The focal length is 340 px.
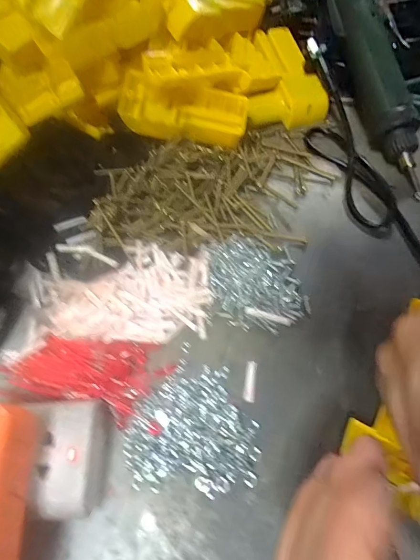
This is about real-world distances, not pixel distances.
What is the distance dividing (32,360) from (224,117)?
0.28 m

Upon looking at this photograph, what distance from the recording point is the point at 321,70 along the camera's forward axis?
0.35 m

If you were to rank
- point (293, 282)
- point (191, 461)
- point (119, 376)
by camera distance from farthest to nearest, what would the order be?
1. point (293, 282)
2. point (119, 376)
3. point (191, 461)

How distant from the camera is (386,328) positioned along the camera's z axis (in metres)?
0.25

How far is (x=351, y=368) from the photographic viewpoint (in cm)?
23.7

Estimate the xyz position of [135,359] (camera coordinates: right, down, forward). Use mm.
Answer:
(-54, 58, 245)

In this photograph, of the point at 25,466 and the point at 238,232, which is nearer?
the point at 25,466

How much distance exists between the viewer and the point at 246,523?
19.8 cm

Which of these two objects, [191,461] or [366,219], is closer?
[191,461]

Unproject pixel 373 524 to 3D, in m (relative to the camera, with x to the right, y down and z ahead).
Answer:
(0.042, 0.063, 0.087)

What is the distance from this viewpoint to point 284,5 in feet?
1.26

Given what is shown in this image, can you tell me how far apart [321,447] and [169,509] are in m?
0.10

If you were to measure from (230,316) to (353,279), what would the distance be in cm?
10.8

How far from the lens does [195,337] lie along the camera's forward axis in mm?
257

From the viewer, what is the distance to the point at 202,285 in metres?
0.27

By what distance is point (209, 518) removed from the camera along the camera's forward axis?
0.655ft

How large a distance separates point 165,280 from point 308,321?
4.63 inches

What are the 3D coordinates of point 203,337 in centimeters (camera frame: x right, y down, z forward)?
(-0.5, 4.4, 25.7)

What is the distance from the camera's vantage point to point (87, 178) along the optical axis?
32.7 cm

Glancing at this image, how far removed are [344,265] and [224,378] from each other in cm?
14.3

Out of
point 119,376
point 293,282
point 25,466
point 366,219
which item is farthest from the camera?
point 366,219

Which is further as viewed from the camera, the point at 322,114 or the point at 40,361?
the point at 322,114

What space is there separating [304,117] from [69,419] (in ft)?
1.18
